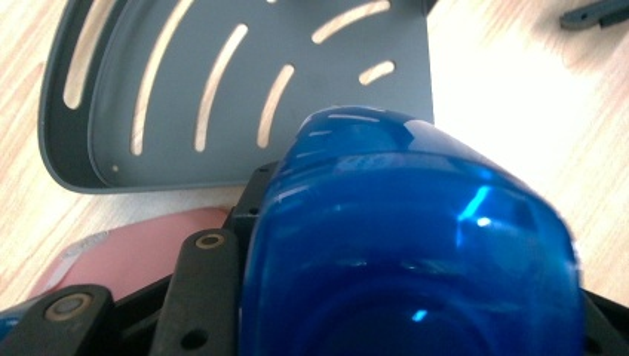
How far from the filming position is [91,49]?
19.4 centimetres

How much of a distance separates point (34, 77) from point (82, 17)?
2.55 inches

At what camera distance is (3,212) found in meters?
0.206

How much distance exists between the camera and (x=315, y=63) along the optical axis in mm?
209

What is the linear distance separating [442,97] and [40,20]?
26.6cm

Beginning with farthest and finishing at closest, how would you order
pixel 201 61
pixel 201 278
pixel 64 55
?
1. pixel 201 61
2. pixel 64 55
3. pixel 201 278

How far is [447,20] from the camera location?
0.693 feet

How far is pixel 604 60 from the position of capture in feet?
0.699

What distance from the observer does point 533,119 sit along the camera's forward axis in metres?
0.212

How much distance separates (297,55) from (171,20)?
0.085 metres

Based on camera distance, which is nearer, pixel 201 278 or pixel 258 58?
pixel 201 278

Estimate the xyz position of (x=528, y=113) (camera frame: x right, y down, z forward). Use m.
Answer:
(0.142, -0.043, 0.212)

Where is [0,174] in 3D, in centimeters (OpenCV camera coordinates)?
(-20.2, -0.3, 20.6)

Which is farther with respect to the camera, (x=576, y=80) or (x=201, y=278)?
(x=576, y=80)

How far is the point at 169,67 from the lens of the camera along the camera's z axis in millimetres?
207

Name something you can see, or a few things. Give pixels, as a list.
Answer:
- shiny blue cap (401, 245)

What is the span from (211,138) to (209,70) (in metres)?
0.044

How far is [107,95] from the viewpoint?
20.5 centimetres
